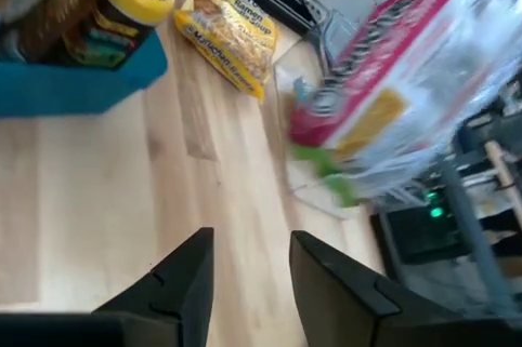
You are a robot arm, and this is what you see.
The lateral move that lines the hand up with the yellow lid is 5.6 cm to the left.
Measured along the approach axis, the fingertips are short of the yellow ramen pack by 32.2 cm.
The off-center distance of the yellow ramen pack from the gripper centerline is 0.3 cm to the left.
